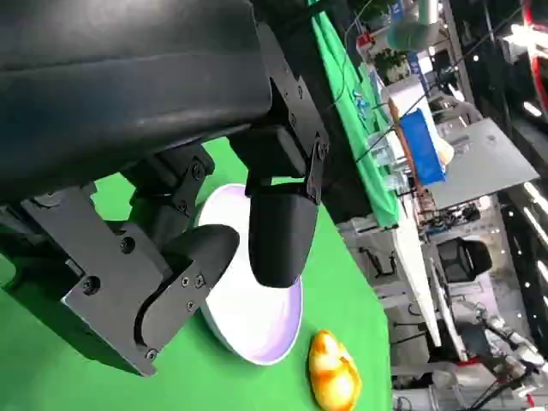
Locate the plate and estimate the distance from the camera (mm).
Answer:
(258, 325), 371 mm

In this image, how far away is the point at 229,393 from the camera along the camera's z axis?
0.303 metres

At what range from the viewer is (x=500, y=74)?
4111 millimetres

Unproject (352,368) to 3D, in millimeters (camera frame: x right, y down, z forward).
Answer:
(101, 222, 459)

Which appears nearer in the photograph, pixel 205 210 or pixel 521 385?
pixel 205 210

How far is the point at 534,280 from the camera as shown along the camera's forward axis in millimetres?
3501

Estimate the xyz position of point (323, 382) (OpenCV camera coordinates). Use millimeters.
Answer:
(56, 221, 421)

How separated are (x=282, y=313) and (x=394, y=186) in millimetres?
683

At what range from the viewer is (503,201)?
3.595m

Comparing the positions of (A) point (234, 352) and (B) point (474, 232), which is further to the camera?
(B) point (474, 232)

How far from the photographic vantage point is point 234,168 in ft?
1.450

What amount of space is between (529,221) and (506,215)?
8.31 inches

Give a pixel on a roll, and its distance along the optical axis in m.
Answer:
(333, 372), 0.428 m

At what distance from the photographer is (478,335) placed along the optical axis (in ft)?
6.335

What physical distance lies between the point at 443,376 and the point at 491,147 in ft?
4.131

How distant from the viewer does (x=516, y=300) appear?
3.543 metres

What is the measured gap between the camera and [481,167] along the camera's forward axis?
1.240 m

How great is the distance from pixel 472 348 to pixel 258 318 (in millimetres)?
2057

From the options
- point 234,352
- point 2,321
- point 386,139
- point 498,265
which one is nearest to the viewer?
point 2,321
